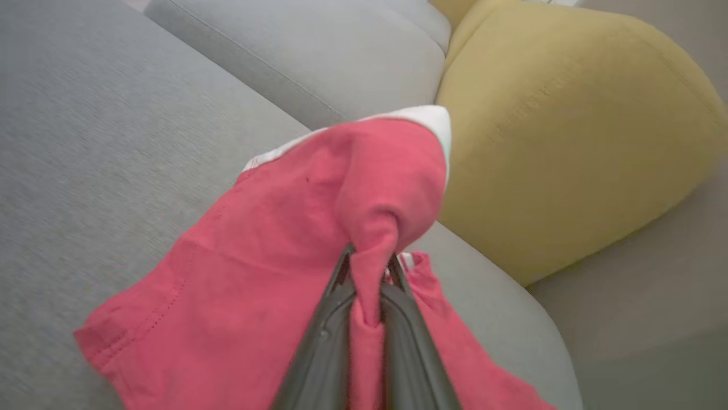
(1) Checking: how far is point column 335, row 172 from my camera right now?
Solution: about 11.0 centimeters
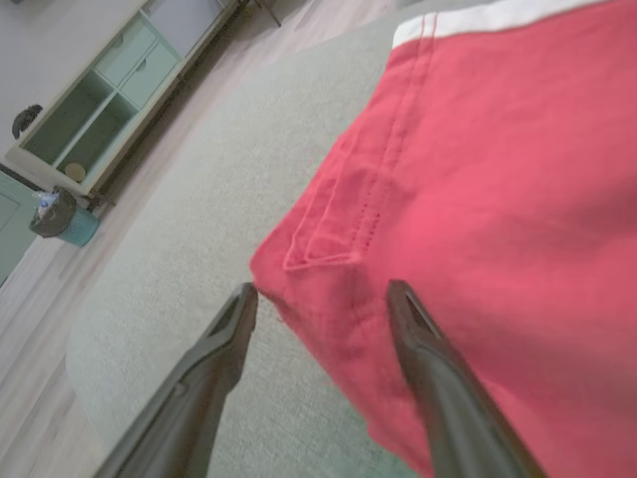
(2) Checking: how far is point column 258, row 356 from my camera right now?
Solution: about 17.3 centimeters
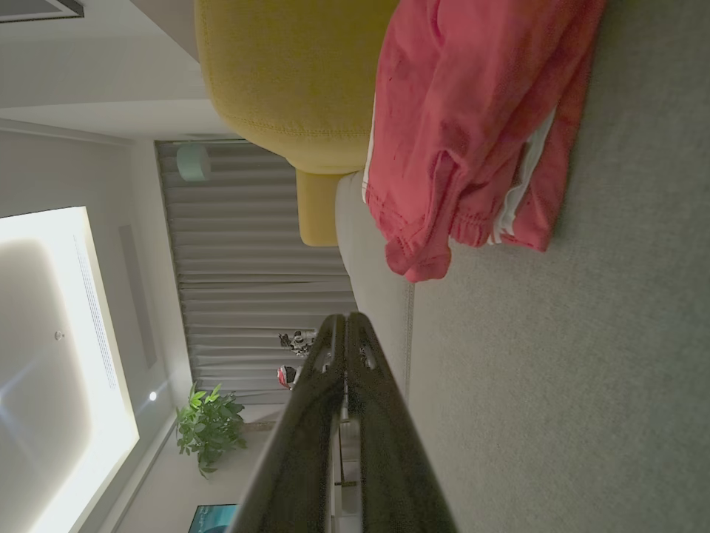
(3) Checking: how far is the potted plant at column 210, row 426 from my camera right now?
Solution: about 340.8 centimeters
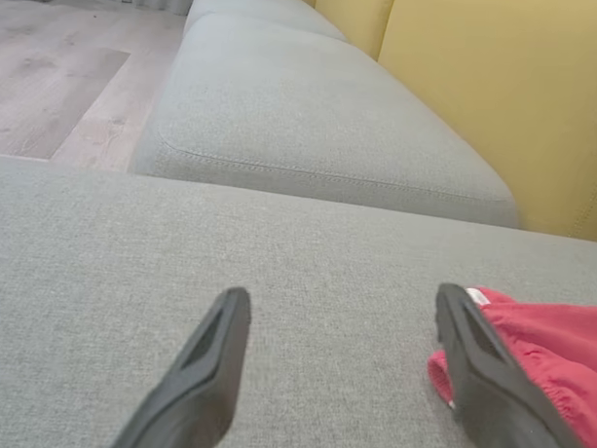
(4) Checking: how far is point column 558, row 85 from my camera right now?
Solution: about 72.4 centimeters
